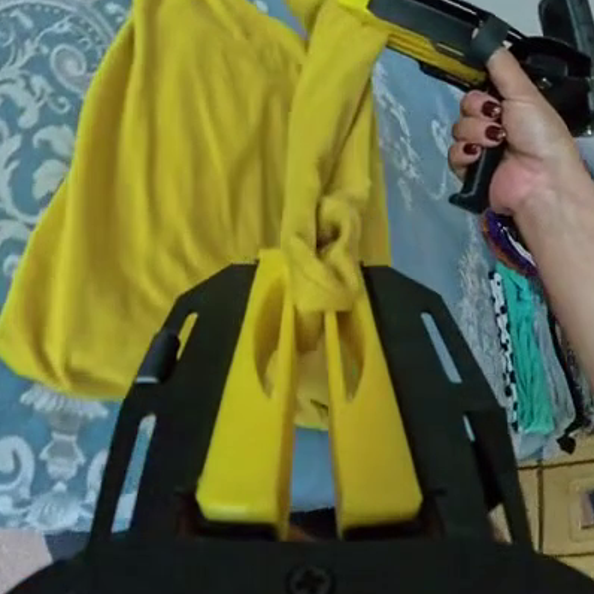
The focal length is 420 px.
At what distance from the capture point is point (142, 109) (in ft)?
1.09

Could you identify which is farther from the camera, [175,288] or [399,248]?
[399,248]

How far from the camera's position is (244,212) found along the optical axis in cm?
39.9

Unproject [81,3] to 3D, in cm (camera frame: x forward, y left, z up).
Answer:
(32.4, 22.0, 28.8)

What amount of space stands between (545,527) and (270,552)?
256.4 cm

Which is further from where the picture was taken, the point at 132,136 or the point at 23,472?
the point at 132,136

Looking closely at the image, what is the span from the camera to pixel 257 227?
1.341ft

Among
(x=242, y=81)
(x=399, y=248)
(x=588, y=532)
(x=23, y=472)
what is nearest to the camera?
(x=23, y=472)

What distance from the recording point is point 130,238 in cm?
29.9

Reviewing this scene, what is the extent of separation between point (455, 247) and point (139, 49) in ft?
2.82

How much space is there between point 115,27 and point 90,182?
20.7cm

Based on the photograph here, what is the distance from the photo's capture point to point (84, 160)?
28.3 centimetres

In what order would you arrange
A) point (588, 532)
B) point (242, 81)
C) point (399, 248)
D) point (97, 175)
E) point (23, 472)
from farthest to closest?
point (588, 532), point (399, 248), point (242, 81), point (97, 175), point (23, 472)

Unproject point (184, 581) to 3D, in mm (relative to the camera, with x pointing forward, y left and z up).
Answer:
(50, 16, -40)

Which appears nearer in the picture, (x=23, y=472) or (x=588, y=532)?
(x=23, y=472)

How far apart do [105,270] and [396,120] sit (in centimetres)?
81.7

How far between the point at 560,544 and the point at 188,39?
260.3 cm

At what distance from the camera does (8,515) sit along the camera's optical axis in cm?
21.4

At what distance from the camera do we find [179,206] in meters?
0.34

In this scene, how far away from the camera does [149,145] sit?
1.083ft

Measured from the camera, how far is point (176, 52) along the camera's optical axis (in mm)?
379

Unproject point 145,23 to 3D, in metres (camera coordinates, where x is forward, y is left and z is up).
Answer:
(0.355, 0.158, 0.275)

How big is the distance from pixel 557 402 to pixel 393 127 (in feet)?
3.54
